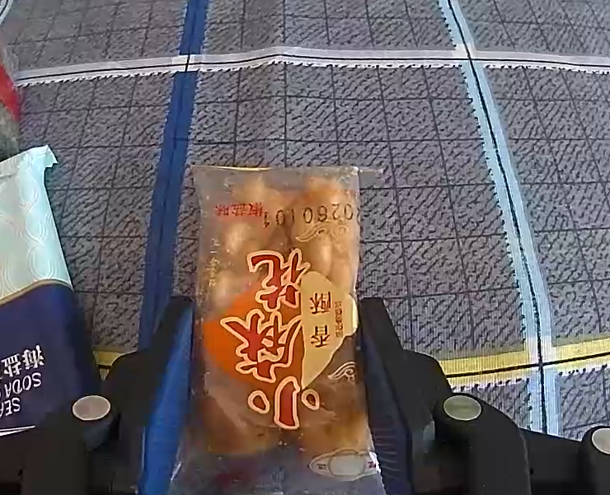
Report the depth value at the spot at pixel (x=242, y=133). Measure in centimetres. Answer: 15.7 cm.
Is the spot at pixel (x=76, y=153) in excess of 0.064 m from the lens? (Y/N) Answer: Y.
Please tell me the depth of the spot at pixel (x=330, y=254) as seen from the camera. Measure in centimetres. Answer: 11.5 cm.
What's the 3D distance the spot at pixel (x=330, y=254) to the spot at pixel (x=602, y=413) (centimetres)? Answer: 9.0 cm.
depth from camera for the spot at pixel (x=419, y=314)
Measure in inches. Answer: 5.2 in.
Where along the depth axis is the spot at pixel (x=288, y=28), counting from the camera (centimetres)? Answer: 17.7 cm.
